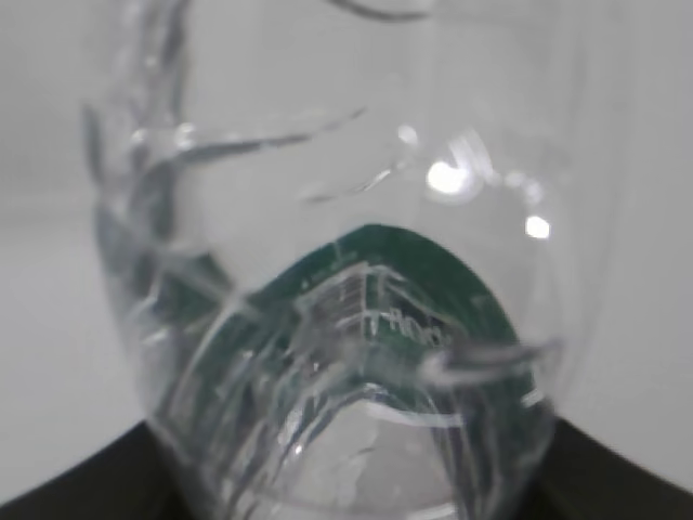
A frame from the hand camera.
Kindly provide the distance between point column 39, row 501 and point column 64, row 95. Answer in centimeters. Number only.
24.4
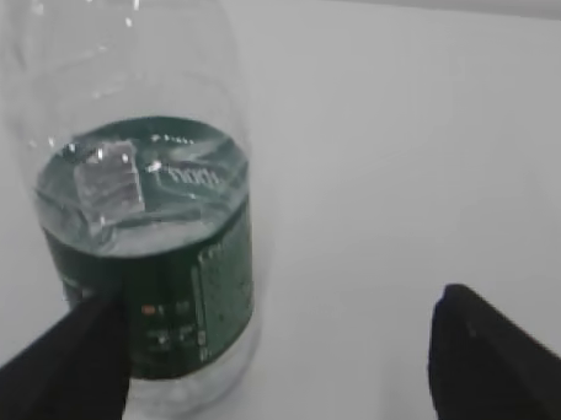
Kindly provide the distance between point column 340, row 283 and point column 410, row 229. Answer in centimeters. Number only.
4.4
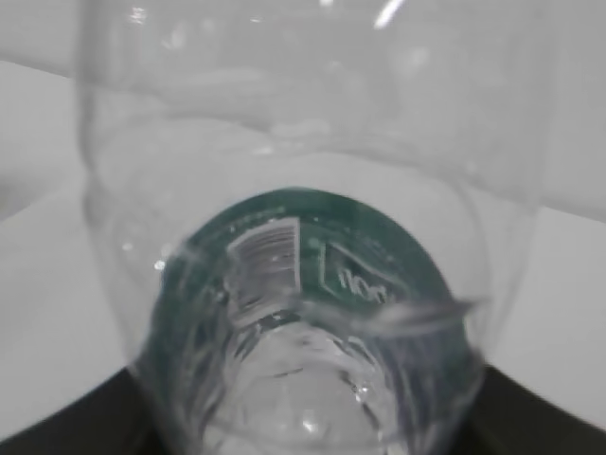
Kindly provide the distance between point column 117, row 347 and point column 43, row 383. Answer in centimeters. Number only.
4.1
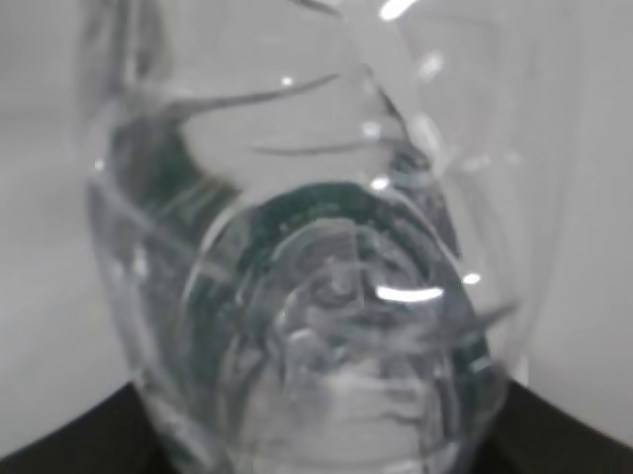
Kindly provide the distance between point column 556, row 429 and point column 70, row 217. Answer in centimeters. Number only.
23.1
